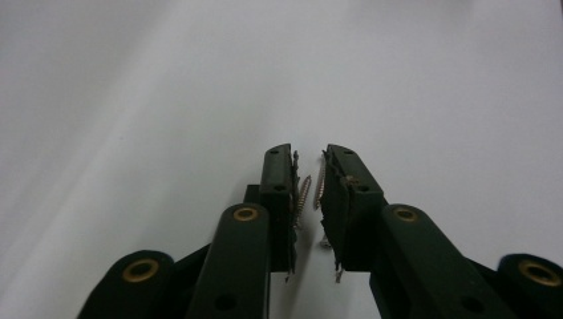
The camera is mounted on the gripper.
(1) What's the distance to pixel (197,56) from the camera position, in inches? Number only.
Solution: 6.1
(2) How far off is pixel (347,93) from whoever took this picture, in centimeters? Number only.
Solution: 15.2
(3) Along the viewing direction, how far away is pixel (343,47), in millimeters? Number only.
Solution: 164
